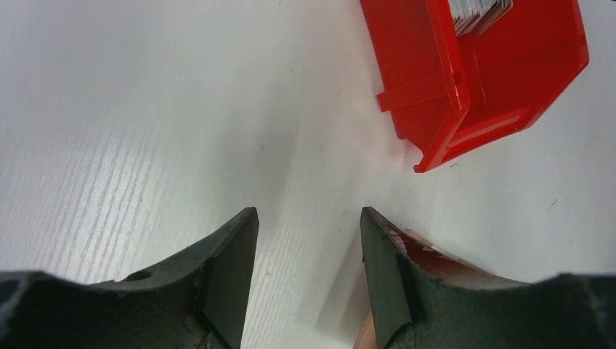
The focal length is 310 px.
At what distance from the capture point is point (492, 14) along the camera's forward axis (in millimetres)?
207

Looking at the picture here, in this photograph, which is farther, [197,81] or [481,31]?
[481,31]

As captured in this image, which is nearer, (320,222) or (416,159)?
(320,222)

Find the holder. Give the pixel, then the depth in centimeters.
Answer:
[418,94], 20.0 centimeters

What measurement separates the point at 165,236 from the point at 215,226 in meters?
0.030

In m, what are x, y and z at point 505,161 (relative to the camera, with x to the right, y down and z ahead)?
(0.182, -0.013, 0.295)

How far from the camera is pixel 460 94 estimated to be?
0.173m

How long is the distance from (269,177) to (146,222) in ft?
0.266

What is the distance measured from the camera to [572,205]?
1.082ft

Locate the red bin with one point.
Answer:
(471, 81)

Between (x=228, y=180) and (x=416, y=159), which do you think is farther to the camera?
(x=416, y=159)

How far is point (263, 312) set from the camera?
0.217 meters

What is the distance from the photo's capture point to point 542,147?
312 mm

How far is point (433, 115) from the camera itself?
0.650 ft

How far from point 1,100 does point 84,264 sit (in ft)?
0.322

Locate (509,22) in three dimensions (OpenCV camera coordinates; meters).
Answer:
(0.145, -0.113, 0.229)

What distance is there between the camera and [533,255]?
0.311m

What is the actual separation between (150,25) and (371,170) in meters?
0.178

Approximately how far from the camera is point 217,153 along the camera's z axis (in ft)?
0.670
